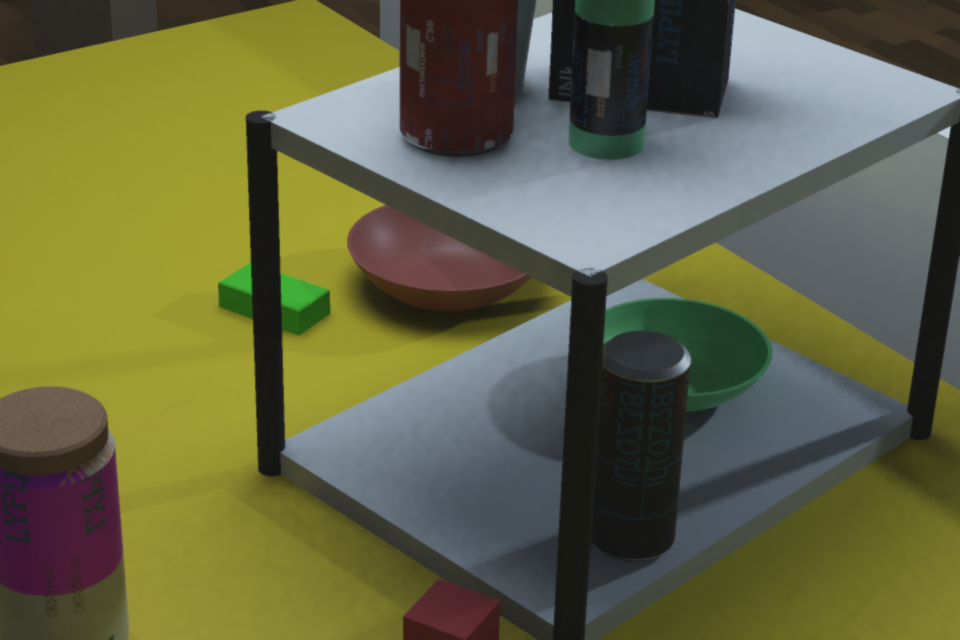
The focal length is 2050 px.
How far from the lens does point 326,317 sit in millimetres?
1504

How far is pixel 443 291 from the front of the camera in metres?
1.463

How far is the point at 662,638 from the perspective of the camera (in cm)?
119.2

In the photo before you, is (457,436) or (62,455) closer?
(62,455)

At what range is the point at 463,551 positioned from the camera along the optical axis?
1.232 m

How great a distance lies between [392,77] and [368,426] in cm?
23.6

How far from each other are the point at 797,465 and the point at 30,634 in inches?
19.58

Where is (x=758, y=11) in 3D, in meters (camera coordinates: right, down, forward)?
(0.533, -0.590, 3.925)

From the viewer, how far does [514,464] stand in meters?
1.314

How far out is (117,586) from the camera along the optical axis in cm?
114.1

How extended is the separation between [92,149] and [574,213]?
0.740 metres

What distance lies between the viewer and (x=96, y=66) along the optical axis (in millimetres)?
1892

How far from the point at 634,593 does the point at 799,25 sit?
2809 millimetres

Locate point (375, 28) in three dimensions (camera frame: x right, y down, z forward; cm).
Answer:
(-19.4, -54.0, 380.3)

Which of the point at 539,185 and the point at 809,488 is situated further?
the point at 809,488

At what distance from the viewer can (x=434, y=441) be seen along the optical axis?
4.378 feet

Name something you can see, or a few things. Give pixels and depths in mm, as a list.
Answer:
- block [295, 299]: 1481 mm
